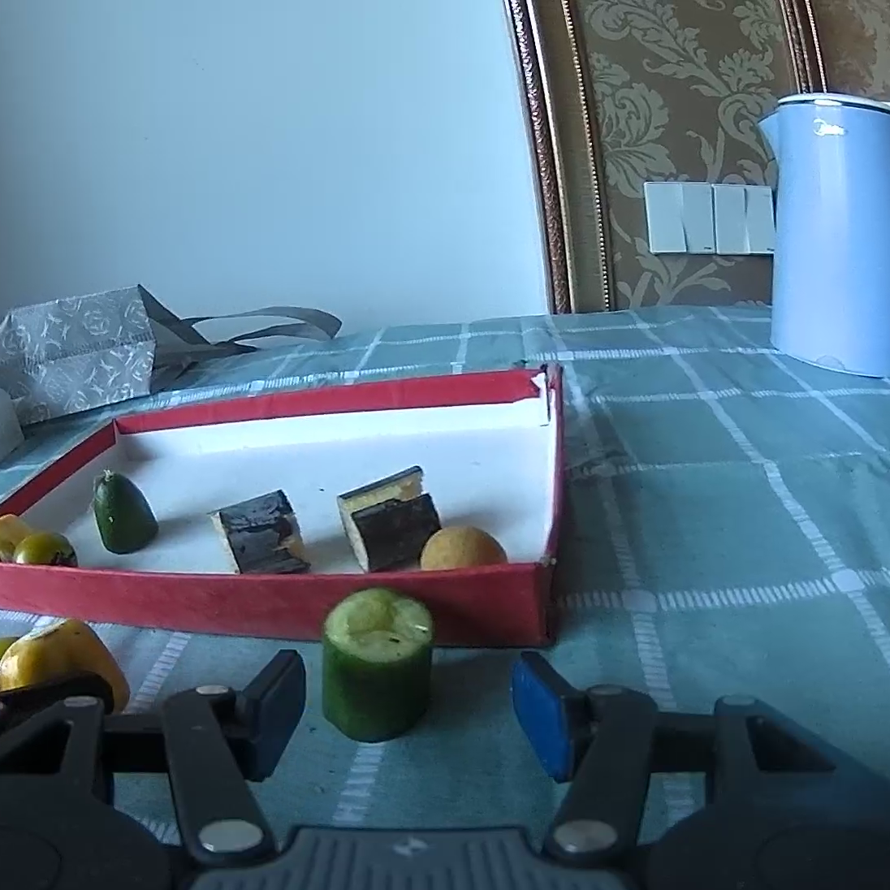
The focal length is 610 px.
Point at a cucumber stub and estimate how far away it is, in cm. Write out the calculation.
Location: (378, 641)
Edges: (322, 665), (430, 665)
Apparent size = 430 - 322 = 108 px
Physical size ≈ 2.9 cm
Distance from the camera = focal length · physical size / apparent size = 610 · 2.9 / 108 = 16.4 cm
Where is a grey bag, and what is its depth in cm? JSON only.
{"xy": [79, 352], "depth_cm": 55.5}
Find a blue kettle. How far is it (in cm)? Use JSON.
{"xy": [856, 296], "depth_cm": 35.6}
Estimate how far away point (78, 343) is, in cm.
55.0
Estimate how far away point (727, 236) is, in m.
0.606
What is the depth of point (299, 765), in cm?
16.9
